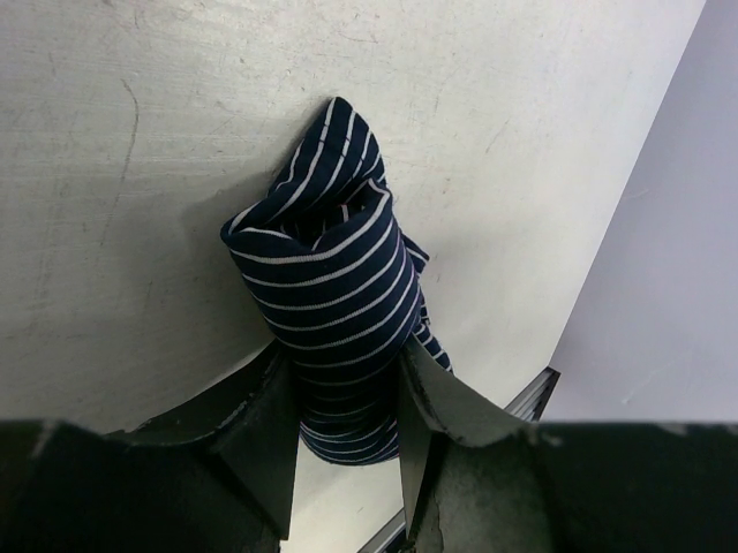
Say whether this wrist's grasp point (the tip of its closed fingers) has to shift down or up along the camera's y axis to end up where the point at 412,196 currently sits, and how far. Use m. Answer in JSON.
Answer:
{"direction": "up", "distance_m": 0.052}

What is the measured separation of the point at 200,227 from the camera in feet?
0.38

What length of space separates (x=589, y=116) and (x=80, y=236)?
32.9 cm

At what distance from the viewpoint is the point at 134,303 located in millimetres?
111

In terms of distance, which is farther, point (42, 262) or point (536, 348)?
point (536, 348)

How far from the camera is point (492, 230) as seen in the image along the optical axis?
0.886ft

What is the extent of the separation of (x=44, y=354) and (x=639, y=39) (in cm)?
40.8

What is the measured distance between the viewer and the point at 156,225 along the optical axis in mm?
107

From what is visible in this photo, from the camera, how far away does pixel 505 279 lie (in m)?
0.33

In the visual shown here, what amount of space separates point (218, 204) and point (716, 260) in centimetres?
61.6

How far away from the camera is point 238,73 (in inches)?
4.22

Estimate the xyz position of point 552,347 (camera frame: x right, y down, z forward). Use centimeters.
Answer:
(24.6, 8.7, 59.7)

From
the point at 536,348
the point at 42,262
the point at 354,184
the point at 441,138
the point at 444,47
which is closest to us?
the point at 42,262

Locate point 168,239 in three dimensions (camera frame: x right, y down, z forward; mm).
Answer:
(-49, -11, 111)

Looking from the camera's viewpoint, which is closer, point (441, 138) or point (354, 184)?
point (354, 184)

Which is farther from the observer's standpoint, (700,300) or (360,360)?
(700,300)

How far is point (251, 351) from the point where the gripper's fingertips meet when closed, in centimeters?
3.4

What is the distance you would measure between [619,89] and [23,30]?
15.09 inches

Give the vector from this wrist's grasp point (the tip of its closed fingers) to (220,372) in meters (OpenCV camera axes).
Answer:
(-0.042, 0.012, -0.004)

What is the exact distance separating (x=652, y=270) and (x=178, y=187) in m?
0.63

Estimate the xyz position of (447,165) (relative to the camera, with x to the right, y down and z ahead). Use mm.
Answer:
(36, -51, 198)

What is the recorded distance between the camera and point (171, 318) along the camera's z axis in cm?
12.1

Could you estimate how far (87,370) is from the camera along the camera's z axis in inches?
4.28

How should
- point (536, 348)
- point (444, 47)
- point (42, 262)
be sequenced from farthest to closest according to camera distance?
point (536, 348) > point (444, 47) > point (42, 262)

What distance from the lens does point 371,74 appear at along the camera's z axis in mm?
140

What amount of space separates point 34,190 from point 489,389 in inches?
15.83

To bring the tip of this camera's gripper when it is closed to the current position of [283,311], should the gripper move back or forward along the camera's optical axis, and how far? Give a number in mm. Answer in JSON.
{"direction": "back", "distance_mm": 42}
